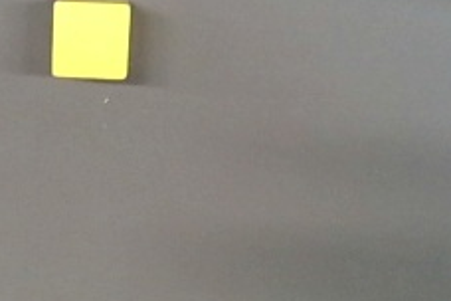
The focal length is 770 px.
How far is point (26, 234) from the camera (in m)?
0.583
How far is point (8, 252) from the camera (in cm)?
58.6
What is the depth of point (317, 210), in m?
0.574
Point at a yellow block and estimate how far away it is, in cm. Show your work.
Pixel: (90, 38)
Endpoints: (52, 39), (131, 39)
Size in the image = 131 − 52 = 79 px
Actual size ≈ 5.2 cm
Depth = focal length × actual size ÷ size in the image = 770 × 5.2 ÷ 79 = 50.7 cm
